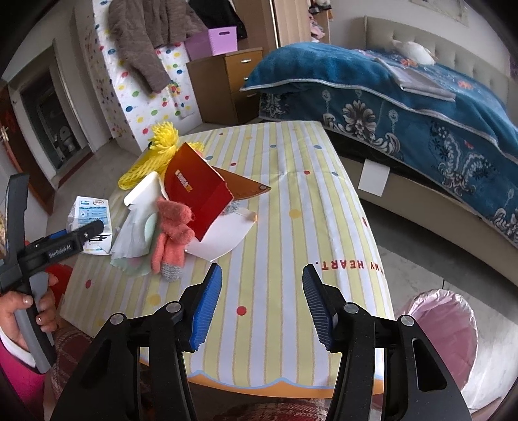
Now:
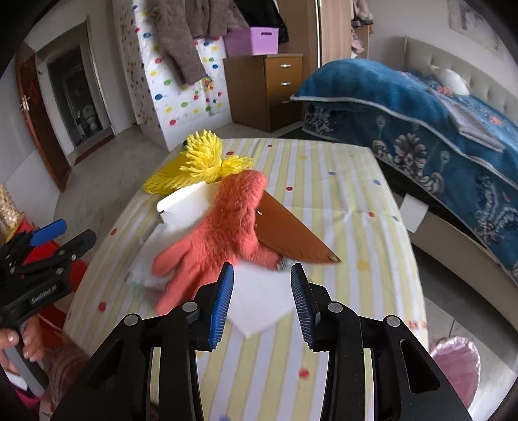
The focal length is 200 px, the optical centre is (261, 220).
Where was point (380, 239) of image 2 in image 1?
[315, 191]
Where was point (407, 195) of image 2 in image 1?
[366, 160]
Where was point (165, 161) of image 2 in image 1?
[137, 160]
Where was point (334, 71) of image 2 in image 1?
[276, 58]
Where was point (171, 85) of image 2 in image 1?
[140, 96]
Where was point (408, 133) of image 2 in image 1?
[353, 101]
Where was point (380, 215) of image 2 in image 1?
[316, 172]
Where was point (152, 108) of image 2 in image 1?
[124, 120]
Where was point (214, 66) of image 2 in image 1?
[179, 72]
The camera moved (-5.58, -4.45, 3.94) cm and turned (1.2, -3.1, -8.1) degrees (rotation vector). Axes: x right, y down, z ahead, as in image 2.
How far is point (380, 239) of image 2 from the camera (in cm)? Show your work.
In image 1: (315, 191)
Lens distortion: too large to triangulate
Estimated depth ≈ 21.1 cm
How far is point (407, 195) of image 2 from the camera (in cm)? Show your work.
In image 1: (366, 160)
Lens distortion: too large to triangulate
Estimated depth ≈ 43.7 cm
